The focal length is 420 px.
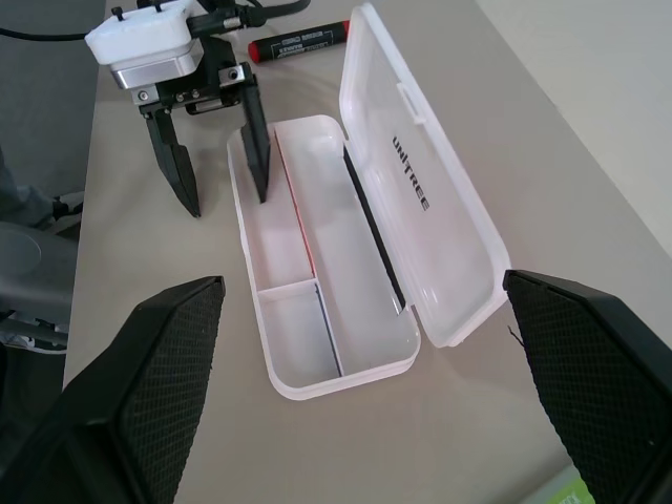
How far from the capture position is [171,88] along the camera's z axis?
0.248 metres

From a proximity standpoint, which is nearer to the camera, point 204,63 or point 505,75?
point 204,63

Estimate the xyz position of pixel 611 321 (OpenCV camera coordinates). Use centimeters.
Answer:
(4.7, 1.2, 6.8)

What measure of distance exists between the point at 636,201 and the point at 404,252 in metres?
0.217

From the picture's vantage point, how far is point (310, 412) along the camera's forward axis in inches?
9.16

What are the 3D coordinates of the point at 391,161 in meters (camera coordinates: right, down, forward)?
(0.037, -0.053, 0.248)

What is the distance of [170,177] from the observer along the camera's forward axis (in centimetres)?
26.9

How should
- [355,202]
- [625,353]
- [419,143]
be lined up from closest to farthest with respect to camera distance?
[625,353]
[419,143]
[355,202]

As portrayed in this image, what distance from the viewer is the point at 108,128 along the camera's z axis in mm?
321

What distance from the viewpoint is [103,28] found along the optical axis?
189 mm

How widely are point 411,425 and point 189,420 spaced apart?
0.181 metres

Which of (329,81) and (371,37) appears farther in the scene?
(329,81)

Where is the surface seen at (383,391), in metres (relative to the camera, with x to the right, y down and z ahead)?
(0.031, 0.082, 0.236)

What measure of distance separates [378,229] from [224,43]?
151 millimetres

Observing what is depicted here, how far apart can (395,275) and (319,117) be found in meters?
0.137

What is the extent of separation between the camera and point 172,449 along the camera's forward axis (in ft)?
0.224

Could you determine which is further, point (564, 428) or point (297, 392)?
point (297, 392)

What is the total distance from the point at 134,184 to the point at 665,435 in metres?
0.314

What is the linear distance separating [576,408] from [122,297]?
250 mm

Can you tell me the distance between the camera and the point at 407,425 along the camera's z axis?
22.8 cm

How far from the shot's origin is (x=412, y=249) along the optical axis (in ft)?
0.783

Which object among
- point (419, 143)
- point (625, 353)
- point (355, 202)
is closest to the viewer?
point (625, 353)

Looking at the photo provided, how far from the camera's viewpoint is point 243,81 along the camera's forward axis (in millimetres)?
257
